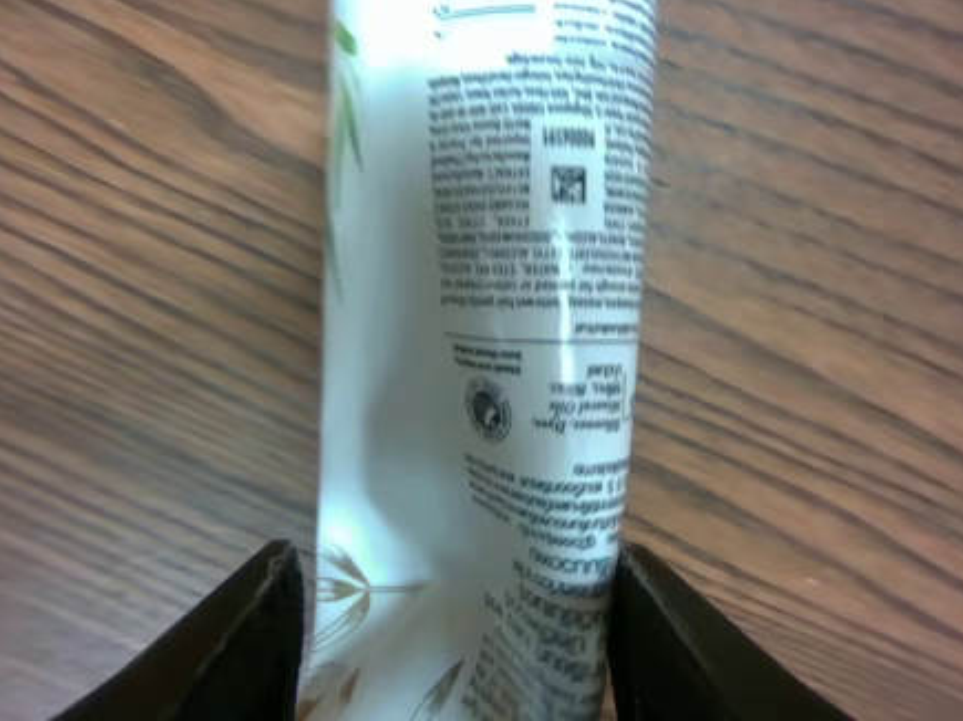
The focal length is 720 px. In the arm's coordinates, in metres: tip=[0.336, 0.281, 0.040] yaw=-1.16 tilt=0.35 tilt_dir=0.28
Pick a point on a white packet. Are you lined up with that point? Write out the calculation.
White packet: at (494, 14)
Where the gripper would land: (440, 478)
Offset right in the image ≈ 0.004 m
Offset up in the image ≈ 0.071 m
Image right, in the arm's axes = (cos(yaw), sin(yaw)) = (cos(-1.16), sin(-1.16)) = (0.399, -0.917)
Image up, in the arm's axes = (-sin(yaw), cos(yaw)) = (0.917, 0.399)
Move = offset right * image right + offset up * image up = 0.004 * (0.399, -0.917) + 0.071 * (0.917, 0.399) = (0.067, 0.025) m
Goal = tip + move = (0.336, 0.281) + (0.067, 0.025) = (0.403, 0.306) m
Length of the move = sqrt(0.067^2 + 0.025^2) = 0.072 m
Lined up (within 0.02 m)? 0.072 >= 0.02, so no
